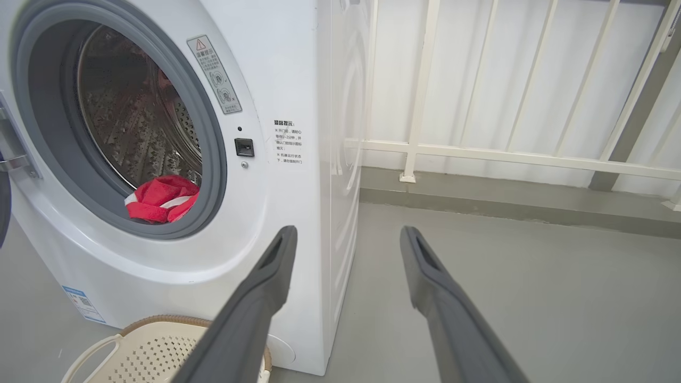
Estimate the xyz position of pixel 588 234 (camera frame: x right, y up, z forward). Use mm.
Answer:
(1006, -92, 1003)

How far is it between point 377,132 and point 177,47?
42.14 inches

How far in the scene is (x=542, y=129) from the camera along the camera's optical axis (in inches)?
42.54

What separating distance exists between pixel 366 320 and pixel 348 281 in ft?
0.441

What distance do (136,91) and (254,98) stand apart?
60.1 cm

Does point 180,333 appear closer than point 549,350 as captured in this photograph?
Yes

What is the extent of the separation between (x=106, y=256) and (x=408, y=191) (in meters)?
1.028

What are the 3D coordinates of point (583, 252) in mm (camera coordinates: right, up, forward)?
(886, -147, 904)

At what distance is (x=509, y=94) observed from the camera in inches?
41.88

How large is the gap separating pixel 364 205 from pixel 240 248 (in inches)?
33.24

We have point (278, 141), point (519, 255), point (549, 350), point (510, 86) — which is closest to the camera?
point (278, 141)

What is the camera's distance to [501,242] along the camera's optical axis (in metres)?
0.954

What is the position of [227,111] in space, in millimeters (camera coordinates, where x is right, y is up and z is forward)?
(-129, 116, 301)

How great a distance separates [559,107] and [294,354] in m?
1.327

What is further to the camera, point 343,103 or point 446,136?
point 446,136

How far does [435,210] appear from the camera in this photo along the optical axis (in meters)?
1.160

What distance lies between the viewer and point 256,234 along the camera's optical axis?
360 mm

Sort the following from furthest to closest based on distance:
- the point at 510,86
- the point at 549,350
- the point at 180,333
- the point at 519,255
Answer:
the point at 510,86 → the point at 519,255 → the point at 549,350 → the point at 180,333

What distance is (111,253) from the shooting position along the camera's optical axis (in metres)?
0.471

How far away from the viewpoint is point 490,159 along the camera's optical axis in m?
1.142

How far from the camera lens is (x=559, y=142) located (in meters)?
1.058

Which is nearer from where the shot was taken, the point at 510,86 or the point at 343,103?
the point at 343,103

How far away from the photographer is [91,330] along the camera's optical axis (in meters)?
0.616
